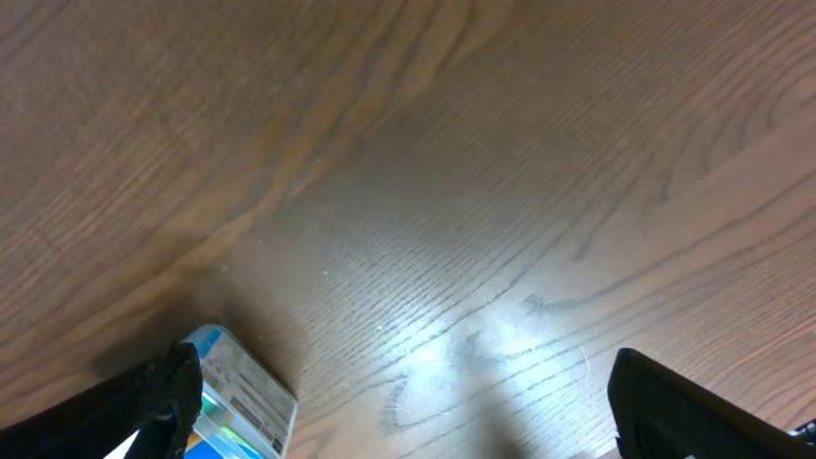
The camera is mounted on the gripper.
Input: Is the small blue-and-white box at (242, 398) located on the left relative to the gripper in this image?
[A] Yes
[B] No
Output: A
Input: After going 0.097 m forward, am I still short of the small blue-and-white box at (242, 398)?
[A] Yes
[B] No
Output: A
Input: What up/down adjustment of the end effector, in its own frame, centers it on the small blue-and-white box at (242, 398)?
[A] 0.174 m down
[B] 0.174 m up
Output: A
